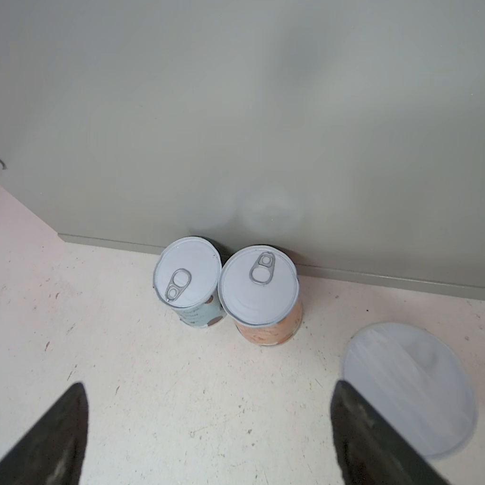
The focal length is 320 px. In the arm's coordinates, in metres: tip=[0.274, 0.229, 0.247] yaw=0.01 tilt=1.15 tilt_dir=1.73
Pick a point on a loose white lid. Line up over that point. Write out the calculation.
Loose white lid: pixel (412, 388)
Where the gripper would land: (289, 449)
Offset right in the picture ≈ 0.089 m
Offset up in the picture ≈ 0.023 m
Picture right, in the arm's axes = (cos(yaw), sin(yaw)) = (cos(0.01), sin(0.01)) = (1.000, 0.010)
Picture up, in the arm's axes = (-sin(yaw), cos(yaw)) = (-0.010, 1.000)
Move = offset right × picture right + offset up × picture up = 0.089 × (1.000, 0.010) + 0.023 × (-0.010, 1.000) = (0.089, 0.024) m
Target = tip + move = (0.274, 0.229) + (0.089, 0.024) = (0.363, 0.253) m
Length of the move = √(0.089² + 0.024²) = 0.092 m
Lined up before the move (within 0.02 m)? 0.092 ≥ 0.02, so no
